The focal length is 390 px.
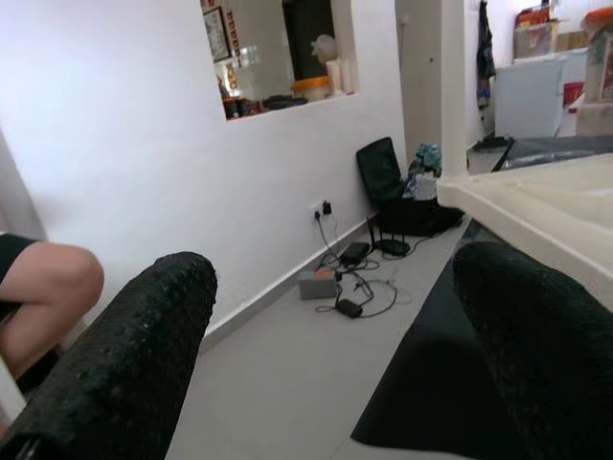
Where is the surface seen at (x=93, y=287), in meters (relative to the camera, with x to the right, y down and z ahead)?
(-0.484, 0.132, 0.869)

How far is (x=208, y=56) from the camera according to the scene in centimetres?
126.4

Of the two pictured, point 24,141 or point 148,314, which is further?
point 24,141

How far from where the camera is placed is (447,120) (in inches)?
22.01

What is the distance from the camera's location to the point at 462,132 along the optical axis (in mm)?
552

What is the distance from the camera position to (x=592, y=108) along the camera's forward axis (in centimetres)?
118.3

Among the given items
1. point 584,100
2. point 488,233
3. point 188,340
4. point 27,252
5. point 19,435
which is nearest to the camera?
point 19,435

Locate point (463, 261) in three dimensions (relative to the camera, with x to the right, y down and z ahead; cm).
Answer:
(3.8, 0.8, 9.7)

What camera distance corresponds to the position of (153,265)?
87 mm

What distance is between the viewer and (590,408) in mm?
59

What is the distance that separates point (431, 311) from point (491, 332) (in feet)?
0.946

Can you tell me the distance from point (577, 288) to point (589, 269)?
0.927ft

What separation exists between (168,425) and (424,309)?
0.323 metres

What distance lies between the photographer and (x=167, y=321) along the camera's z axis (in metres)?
0.072

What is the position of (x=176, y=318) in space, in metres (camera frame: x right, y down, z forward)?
(-0.026, 0.018, 0.076)

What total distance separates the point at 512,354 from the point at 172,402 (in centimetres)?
6.5

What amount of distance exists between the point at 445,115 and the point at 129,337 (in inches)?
22.34

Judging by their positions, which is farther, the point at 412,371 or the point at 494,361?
the point at 412,371

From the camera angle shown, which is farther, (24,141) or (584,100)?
(584,100)

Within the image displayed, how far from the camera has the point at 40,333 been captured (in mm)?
837

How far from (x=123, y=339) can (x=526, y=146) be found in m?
0.939

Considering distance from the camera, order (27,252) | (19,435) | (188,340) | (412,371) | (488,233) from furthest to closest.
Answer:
(27,252)
(488,233)
(412,371)
(188,340)
(19,435)

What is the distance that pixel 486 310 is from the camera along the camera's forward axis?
0.279 ft
